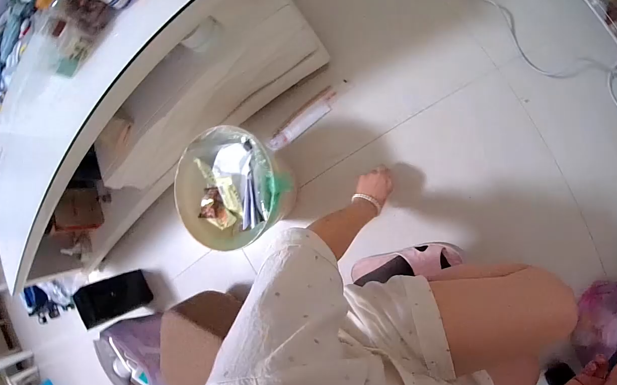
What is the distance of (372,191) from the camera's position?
0.598 m

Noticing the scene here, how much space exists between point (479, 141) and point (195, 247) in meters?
0.829

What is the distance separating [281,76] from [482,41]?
0.494 m

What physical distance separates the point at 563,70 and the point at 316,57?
627 mm

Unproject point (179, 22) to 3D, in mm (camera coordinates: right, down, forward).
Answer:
(-194, -233, 365)

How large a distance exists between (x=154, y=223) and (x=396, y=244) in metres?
0.765

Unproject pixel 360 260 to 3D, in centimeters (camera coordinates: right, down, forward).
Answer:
(11.9, 15.9, 70.8)

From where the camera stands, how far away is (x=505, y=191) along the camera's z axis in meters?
0.612

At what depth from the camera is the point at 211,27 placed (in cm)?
47.0

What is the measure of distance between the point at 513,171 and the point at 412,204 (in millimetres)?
257

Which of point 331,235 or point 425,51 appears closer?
point 331,235

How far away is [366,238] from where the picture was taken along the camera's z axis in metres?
0.698

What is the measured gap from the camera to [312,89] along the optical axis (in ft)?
2.469

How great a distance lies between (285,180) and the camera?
2.489 ft

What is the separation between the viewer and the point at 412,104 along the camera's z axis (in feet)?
2.176

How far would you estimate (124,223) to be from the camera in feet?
2.792

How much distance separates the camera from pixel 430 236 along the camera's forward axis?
0.660m

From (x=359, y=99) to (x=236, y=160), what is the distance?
0.318 m

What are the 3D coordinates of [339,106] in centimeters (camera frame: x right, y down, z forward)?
(6.9, -20.6, 72.4)
